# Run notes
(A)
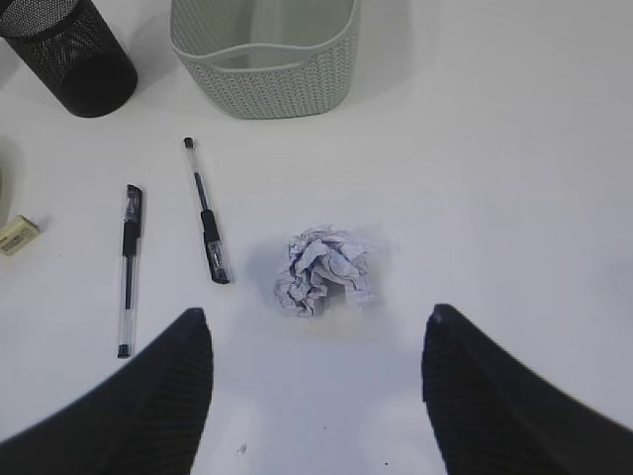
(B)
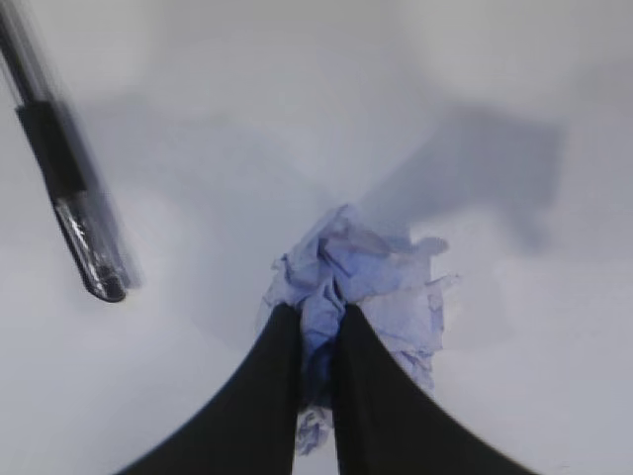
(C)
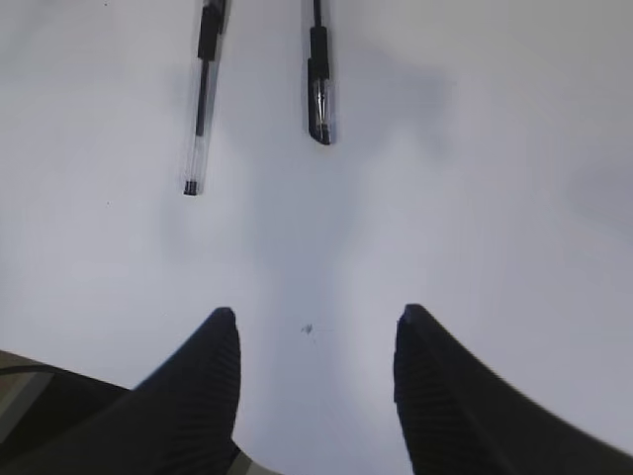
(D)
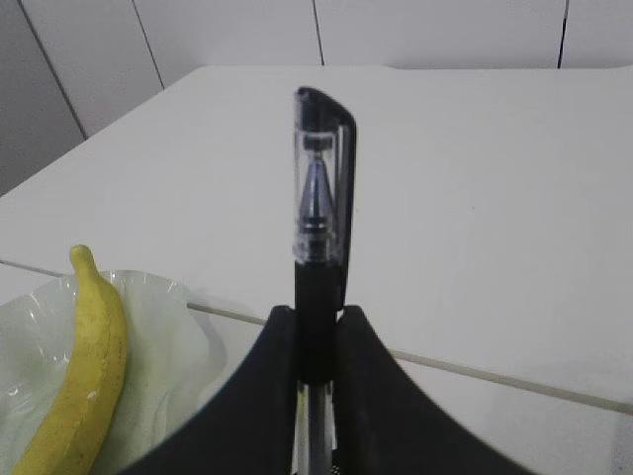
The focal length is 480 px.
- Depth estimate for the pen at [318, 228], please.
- About 4.1 in.
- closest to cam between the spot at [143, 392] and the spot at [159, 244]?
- The spot at [143, 392].
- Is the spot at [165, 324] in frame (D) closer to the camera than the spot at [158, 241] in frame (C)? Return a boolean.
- False
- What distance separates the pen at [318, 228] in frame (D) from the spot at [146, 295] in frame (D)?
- About 13.0 in.
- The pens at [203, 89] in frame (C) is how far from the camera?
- About 11.8 in.
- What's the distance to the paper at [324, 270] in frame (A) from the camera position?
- About 13.1 in.
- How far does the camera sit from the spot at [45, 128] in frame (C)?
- About 12.3 in.
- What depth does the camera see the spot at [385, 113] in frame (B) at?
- About 5.8 in.
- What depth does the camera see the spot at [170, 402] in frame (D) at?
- About 13.9 in.
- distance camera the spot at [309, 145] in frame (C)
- About 11.8 in.
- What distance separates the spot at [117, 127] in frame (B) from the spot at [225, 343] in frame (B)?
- About 3.3 in.
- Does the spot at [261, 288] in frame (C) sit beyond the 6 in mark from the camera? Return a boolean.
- True
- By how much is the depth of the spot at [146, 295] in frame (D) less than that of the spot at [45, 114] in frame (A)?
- 3.7 in.
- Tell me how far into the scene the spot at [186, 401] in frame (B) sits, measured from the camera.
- About 7.2 in.
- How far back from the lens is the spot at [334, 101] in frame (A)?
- About 17.0 in.
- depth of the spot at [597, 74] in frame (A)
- About 16.3 in.
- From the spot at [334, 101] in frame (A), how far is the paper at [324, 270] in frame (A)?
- About 6.8 in.
